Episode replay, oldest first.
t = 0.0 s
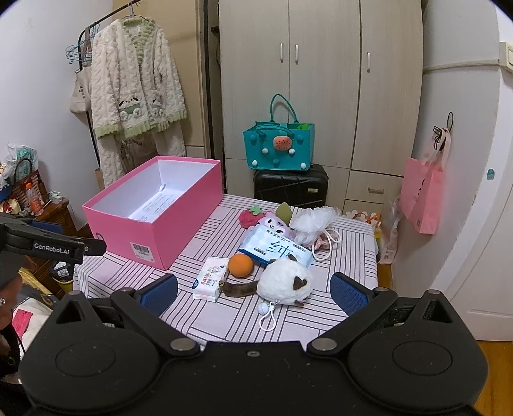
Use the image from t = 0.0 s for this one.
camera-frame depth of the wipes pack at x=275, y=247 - 42.2 cm
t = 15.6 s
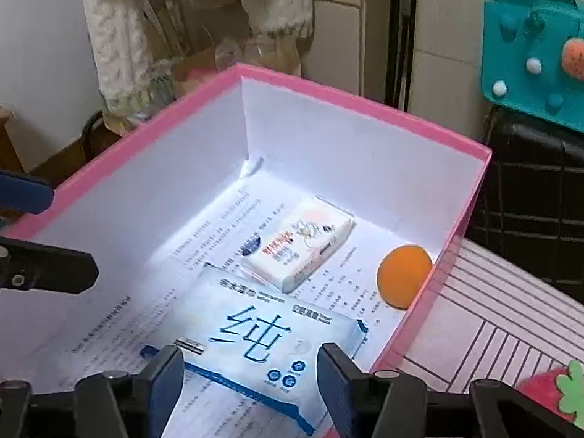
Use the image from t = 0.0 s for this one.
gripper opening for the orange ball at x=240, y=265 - 4.3 cm
